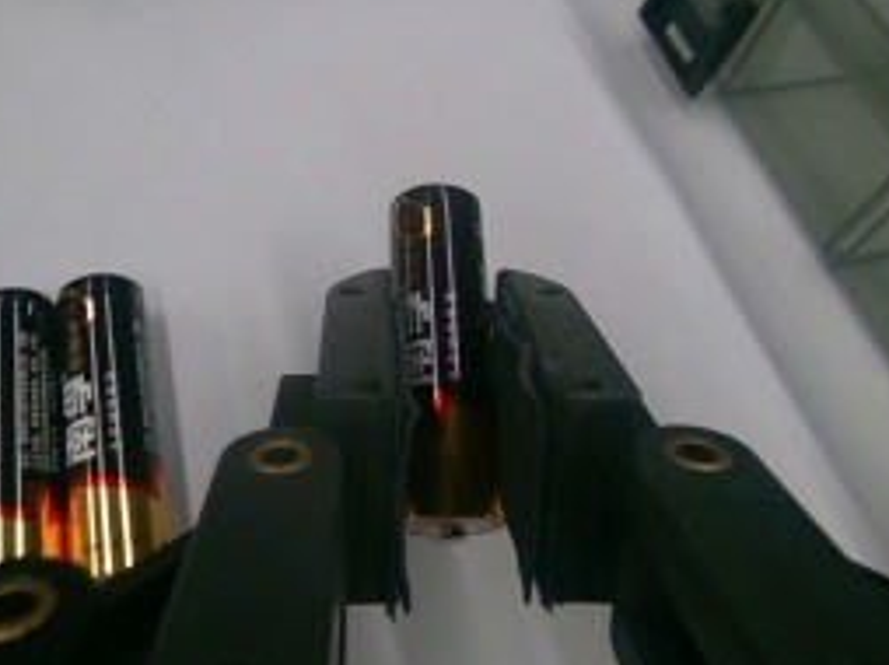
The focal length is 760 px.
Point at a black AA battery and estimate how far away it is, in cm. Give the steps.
Pixel: (439, 295)
Endpoints: (433, 186), (457, 535)
Size in the image = sqrt((457 - 433)^2 + (535 - 186)^2) = 350 px
True size: about 4.8 cm
Depth = focal length * true size / size in the image = 760 * 4.8 / 350 = 10.4 cm
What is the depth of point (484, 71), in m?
0.177
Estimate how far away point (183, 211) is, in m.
0.150
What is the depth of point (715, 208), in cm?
16.2
